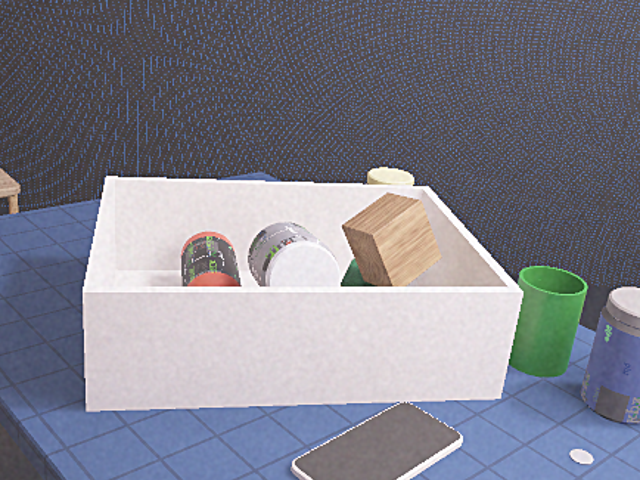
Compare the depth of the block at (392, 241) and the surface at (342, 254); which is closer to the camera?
the block at (392, 241)
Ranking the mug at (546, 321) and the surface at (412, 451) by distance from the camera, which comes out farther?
The mug at (546, 321) is further.
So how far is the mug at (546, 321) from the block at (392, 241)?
approx 18.3 centimeters
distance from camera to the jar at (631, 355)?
Close to 73.3 centimeters.
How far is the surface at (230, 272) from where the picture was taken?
Maybe 85.5 centimeters.
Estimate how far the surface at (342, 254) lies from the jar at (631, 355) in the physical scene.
About 39.7 centimeters apart.
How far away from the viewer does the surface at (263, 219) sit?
The camera is 97.8 centimeters from the surface at (263, 219).
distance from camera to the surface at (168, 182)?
Roughly 93.7 centimeters.
